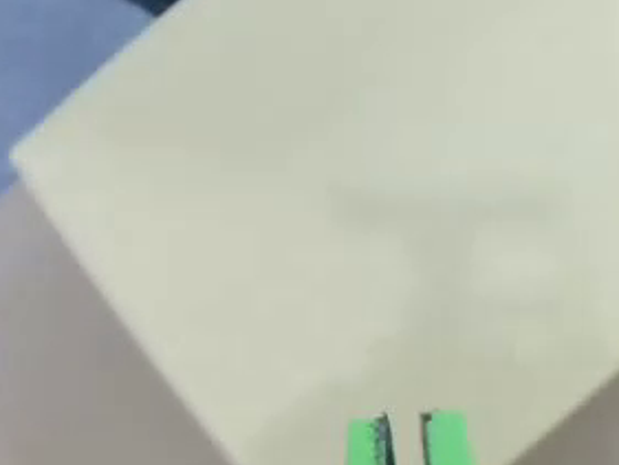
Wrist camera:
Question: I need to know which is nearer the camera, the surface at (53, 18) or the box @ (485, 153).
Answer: box @ (485, 153)

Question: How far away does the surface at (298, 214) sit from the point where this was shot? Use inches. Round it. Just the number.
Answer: 11

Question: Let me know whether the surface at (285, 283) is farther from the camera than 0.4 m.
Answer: nope

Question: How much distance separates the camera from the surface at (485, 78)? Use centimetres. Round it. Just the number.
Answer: 28

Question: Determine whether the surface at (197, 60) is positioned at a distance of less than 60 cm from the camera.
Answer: yep

